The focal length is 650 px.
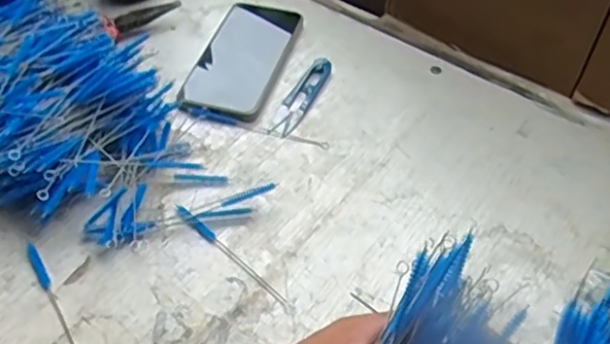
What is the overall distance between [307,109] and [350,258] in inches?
6.62

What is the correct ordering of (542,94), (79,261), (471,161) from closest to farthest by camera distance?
(79,261)
(471,161)
(542,94)

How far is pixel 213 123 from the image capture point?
1.911 feet

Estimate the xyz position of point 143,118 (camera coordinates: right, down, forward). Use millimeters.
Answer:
(-134, -45, 537)

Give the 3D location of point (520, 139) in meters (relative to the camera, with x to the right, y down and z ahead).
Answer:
(0.191, -0.029, 0.577)

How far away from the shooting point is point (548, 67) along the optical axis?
61.7cm

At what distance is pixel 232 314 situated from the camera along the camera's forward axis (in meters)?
0.454

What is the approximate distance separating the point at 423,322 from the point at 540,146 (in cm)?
29.5

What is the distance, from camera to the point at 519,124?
59.0 cm

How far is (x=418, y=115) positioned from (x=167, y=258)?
260 mm

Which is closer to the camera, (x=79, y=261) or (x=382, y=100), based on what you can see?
(x=79, y=261)

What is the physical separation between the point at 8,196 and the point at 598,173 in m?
0.478

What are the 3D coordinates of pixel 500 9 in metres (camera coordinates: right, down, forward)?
(0.190, -0.158, 0.631)

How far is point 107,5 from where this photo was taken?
2.420 feet

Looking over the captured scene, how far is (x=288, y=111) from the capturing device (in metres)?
0.596

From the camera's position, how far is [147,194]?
517 mm

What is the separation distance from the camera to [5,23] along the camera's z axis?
58.0 centimetres

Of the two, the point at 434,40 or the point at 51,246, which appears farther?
the point at 434,40

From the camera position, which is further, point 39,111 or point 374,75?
point 374,75

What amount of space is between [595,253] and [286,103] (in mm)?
290

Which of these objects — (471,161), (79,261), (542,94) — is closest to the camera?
(79,261)

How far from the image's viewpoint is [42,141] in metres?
0.496

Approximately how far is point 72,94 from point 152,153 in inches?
3.13
